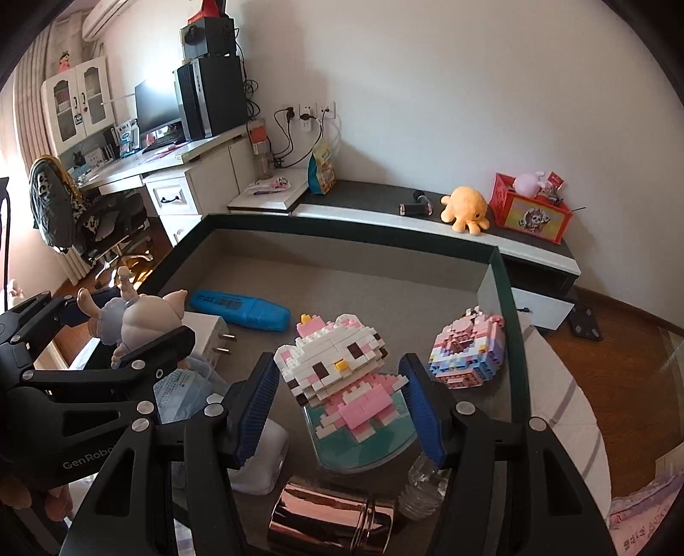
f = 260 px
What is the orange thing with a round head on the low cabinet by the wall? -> An octopus toy
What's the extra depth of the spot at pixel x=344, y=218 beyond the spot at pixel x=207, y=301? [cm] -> Roughly 70.7 cm farther from the camera.
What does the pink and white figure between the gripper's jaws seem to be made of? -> It seems to be made of small plastic building bricks.
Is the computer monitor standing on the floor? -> No, the monitor is on the desk.
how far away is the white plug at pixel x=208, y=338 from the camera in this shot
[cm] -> It's 17.5 cm away.
